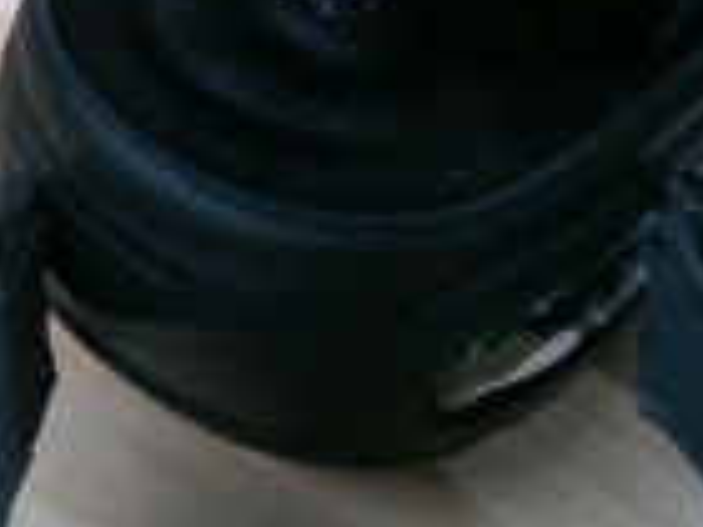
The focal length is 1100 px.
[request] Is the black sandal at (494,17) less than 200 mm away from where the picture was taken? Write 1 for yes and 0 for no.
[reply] 1
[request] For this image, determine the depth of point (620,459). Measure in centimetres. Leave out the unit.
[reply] 13
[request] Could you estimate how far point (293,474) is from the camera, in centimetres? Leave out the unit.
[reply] 13
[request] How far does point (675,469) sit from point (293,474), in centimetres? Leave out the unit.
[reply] 4
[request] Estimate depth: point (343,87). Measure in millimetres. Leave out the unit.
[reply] 92
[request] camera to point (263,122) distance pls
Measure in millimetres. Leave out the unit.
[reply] 90
